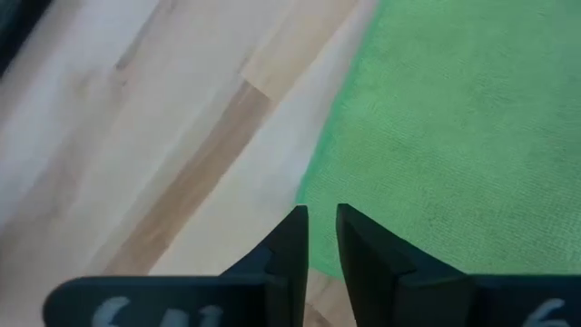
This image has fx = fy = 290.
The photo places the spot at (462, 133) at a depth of 17 centimetres.
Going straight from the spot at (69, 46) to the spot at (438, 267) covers 31 centimetres.
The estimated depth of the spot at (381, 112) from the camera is 18 centimetres.
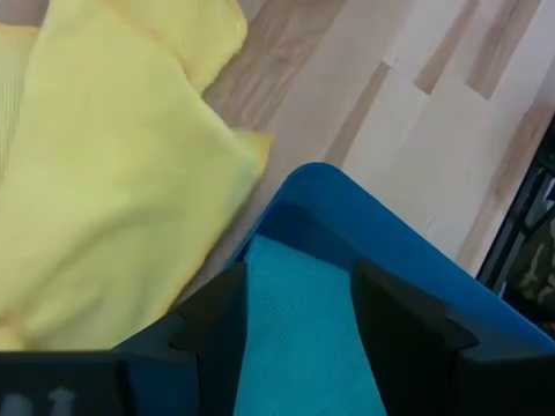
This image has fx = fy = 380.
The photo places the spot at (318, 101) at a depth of 26 centimetres.
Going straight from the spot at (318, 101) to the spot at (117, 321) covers 19 centimetres.
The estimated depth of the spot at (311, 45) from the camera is 26 centimetres.
